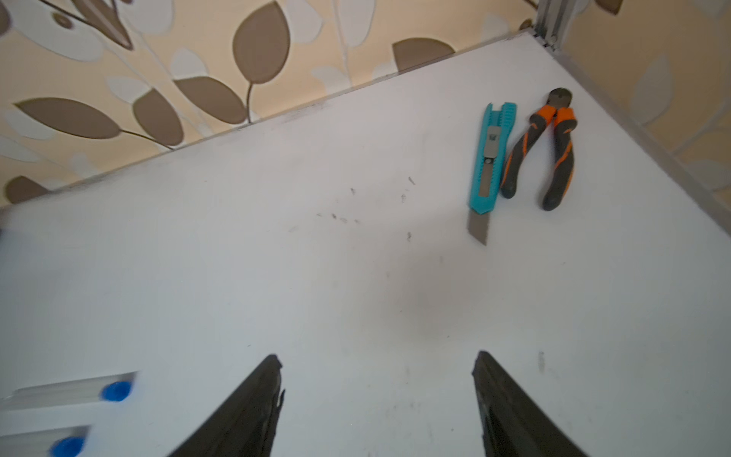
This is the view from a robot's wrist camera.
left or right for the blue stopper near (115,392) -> Left.
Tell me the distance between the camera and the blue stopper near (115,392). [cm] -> About 26.1 cm.
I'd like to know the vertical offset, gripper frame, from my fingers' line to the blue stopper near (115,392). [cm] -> Down by 17.2 cm.
